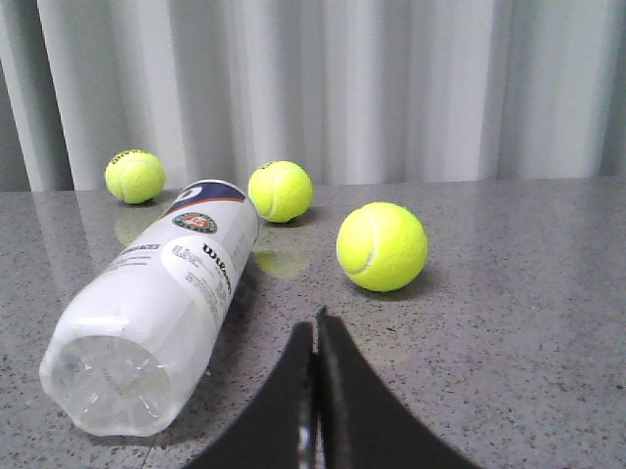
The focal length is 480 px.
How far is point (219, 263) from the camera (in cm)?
29.1
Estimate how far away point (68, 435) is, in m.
0.238
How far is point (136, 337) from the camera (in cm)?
20.9
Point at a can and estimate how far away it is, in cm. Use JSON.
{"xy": [181, 278], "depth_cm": 25.0}
